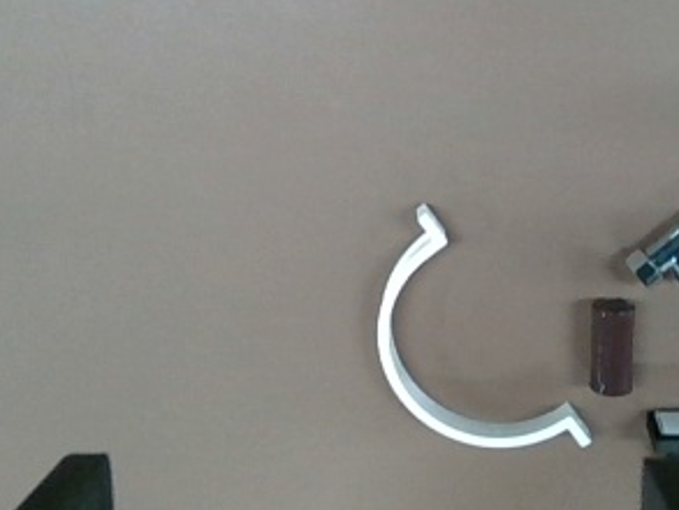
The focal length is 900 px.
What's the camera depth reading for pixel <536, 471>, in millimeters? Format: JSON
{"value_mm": 652}
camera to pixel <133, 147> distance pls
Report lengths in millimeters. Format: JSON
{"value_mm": 627}
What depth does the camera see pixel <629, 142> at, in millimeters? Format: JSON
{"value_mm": 579}
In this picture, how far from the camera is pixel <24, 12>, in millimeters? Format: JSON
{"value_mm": 612}
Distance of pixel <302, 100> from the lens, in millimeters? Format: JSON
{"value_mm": 602}
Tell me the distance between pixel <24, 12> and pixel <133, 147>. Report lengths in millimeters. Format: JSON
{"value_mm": 114}
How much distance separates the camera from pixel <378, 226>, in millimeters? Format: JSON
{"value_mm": 618}
